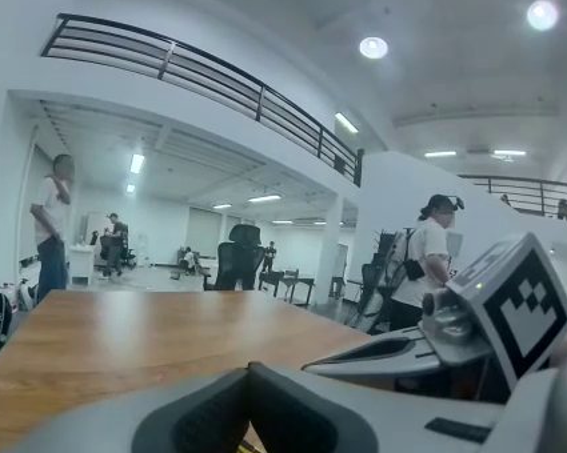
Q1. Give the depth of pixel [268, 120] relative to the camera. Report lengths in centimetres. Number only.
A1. 313.8

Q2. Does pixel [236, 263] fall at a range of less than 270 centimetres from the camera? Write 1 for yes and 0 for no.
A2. 1

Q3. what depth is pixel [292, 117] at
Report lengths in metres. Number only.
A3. 3.571

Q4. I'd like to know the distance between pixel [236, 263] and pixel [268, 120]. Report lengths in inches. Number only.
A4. 95.5

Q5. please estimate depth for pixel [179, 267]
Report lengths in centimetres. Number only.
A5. 515.5

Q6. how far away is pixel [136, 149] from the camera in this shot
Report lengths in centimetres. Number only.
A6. 291.8

